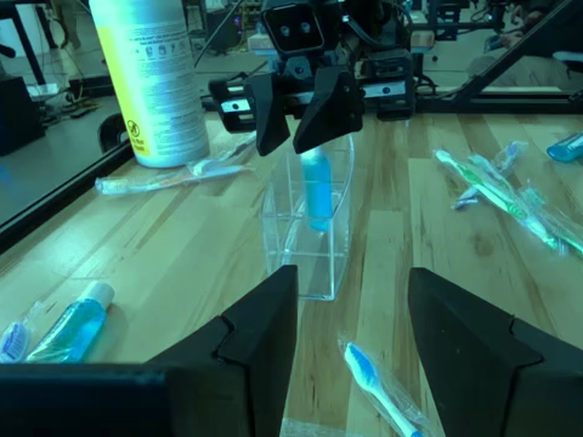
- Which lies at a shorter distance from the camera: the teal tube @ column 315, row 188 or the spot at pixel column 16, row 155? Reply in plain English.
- The teal tube @ column 315, row 188 is closest.
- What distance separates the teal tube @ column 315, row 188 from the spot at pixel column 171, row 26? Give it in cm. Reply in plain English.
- Straight line: 30.7 cm.
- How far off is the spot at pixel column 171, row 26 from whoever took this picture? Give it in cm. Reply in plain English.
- Looks like 50.4 cm.
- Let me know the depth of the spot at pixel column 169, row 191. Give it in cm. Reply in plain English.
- Somewhere near 51.1 cm.
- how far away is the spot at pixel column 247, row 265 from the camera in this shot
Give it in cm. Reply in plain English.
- Looks like 36.7 cm.
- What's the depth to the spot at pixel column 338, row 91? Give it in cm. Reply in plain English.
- Estimated at 30.4 cm.
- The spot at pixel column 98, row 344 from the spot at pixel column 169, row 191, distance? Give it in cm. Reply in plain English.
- I get 24.1 cm.
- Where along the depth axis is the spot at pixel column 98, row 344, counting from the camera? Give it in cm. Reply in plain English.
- Roughly 30.9 cm from the viewpoint.
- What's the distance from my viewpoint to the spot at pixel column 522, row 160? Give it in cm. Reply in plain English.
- Around 47.5 cm.
